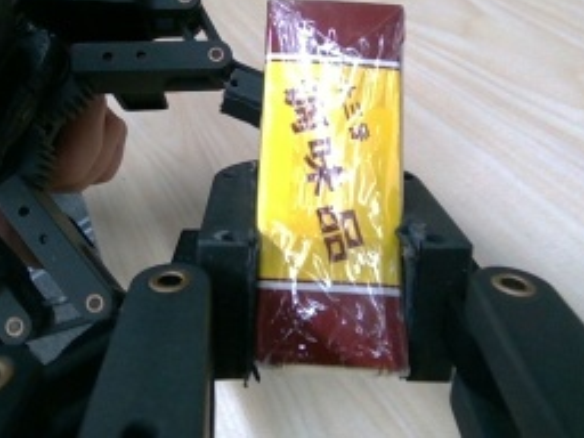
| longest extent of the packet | 63 millimetres |
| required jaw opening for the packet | 24 millimetres |
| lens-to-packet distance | 84 millimetres |
